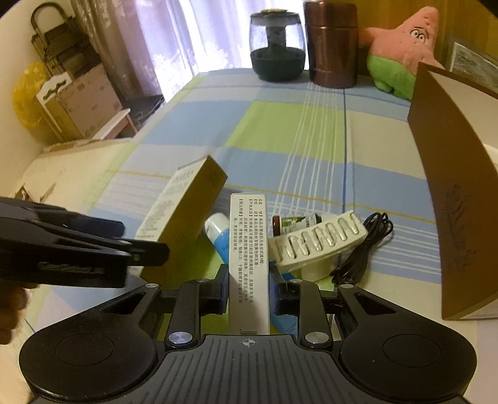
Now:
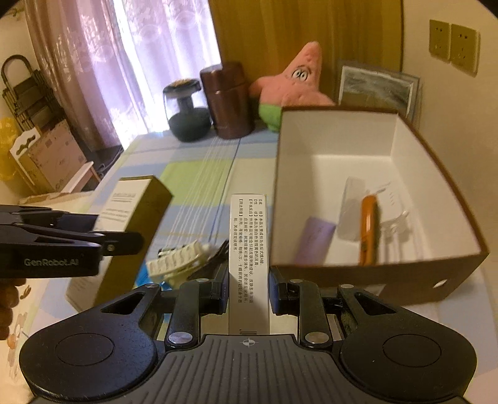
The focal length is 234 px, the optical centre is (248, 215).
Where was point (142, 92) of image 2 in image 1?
[192, 39]
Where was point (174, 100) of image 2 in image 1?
[263, 28]
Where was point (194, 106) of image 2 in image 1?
[286, 42]
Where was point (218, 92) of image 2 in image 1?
[324, 28]
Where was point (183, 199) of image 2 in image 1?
[287, 148]
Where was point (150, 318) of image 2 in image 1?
on the gripper
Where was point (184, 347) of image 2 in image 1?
on the gripper
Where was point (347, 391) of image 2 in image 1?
on the gripper
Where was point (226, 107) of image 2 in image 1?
[334, 48]
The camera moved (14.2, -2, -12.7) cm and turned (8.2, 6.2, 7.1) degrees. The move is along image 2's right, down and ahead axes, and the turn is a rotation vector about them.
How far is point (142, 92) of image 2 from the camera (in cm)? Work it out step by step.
Match in image 1: (192, 39)
Lens distortion: too large to triangulate
Estimated depth ≈ 137.3 cm
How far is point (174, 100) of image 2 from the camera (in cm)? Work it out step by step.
Match in image 1: (263, 28)
Lens distortion: too large to triangulate
Estimated depth ≈ 54.5 cm
